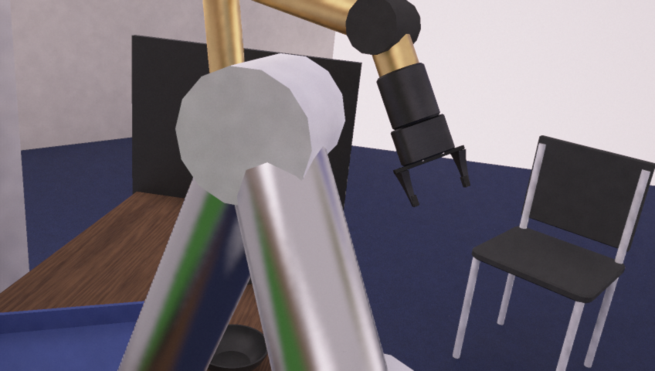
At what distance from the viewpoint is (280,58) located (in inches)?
13.72

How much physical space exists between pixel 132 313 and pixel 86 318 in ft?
0.221

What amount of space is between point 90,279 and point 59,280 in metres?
0.053

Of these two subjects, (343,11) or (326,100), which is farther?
(343,11)

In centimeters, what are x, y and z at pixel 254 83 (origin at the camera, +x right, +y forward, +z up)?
(-3.8, 29.6, 5.3)

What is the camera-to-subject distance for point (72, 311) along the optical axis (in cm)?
87.5

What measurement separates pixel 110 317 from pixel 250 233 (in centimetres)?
68.9

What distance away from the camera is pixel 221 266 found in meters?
0.353

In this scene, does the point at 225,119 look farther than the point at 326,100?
No

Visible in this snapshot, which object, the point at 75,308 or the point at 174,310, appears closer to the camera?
the point at 174,310

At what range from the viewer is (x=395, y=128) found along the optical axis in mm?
832

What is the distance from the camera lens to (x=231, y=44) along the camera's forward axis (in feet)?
3.168

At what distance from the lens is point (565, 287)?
1.874m

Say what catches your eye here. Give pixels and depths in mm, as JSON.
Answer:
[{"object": "bowl", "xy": [239, 349], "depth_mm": 871}]

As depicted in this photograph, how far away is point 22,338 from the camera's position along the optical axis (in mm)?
846

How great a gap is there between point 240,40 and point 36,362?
1.937ft

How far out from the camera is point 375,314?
246.7 cm

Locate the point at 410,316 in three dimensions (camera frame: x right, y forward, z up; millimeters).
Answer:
(362, 2480, -571)
